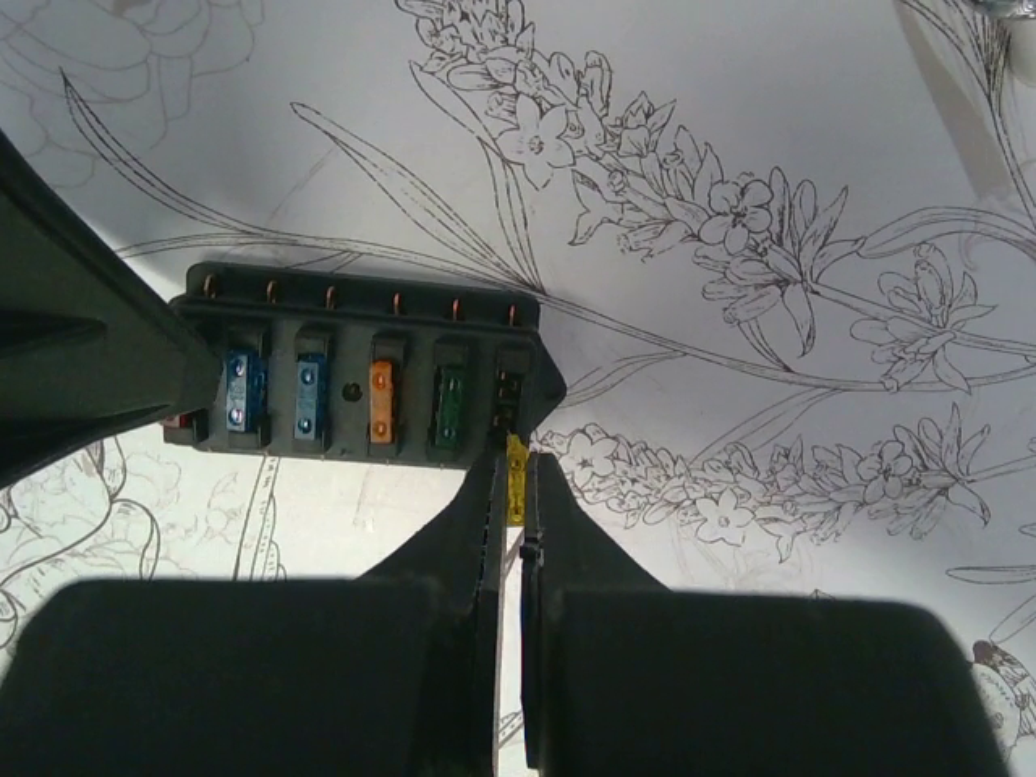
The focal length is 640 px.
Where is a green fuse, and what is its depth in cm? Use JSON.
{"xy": [450, 376], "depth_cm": 15.3}
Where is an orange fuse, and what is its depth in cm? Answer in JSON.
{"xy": [382, 389], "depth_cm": 14.9}
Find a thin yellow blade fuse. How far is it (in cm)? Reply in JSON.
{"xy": [515, 452], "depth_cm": 14.4}
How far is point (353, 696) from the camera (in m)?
0.031
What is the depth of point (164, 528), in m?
0.190
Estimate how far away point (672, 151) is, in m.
0.177
